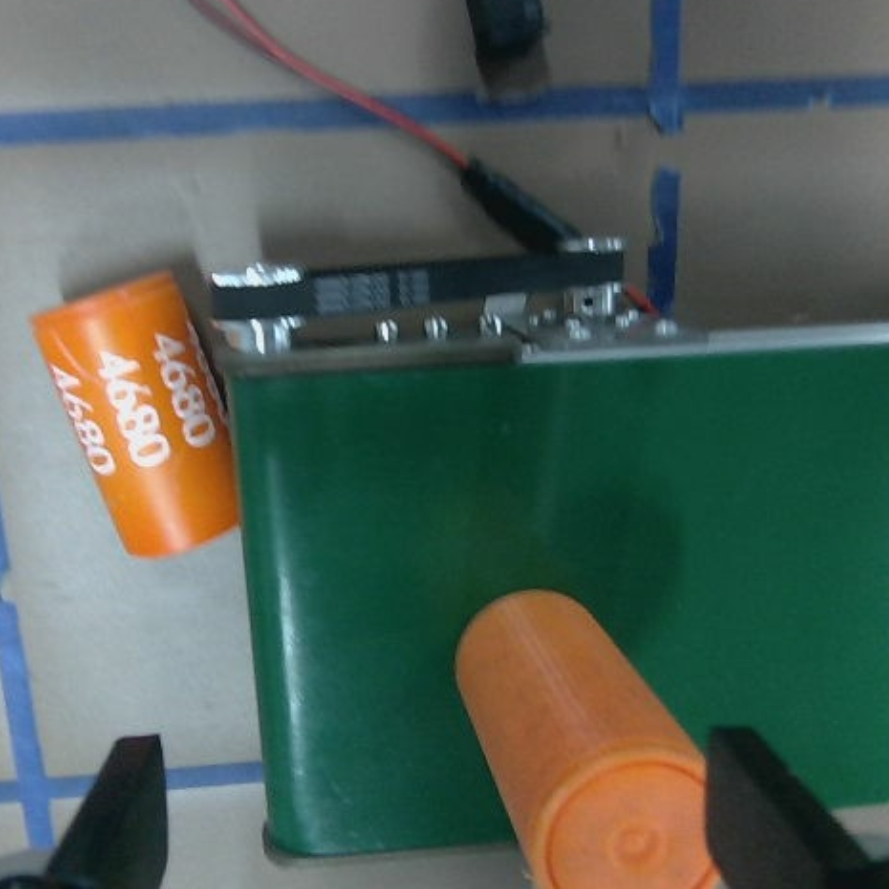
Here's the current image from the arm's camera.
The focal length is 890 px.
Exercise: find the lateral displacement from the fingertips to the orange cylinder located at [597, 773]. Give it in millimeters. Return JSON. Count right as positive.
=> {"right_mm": 40}
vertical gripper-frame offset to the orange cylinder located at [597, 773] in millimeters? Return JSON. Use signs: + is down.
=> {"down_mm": 21}
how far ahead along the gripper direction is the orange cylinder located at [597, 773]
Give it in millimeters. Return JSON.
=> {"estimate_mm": 32}
